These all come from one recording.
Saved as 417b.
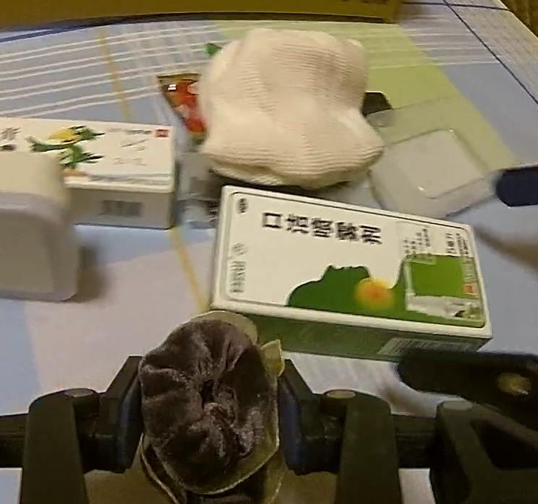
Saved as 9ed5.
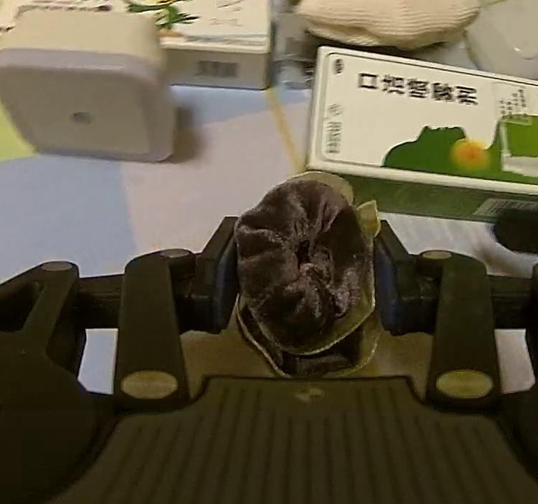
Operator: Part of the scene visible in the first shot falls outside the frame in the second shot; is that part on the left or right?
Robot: right
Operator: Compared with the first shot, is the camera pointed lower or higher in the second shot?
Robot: lower
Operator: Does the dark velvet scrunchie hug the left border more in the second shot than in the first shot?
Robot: no
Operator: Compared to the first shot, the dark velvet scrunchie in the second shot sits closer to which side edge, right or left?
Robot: right
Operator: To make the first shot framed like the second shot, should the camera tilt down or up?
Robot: down
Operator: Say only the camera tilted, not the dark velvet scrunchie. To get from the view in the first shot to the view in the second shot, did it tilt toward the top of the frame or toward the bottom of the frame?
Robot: toward the bottom of the frame
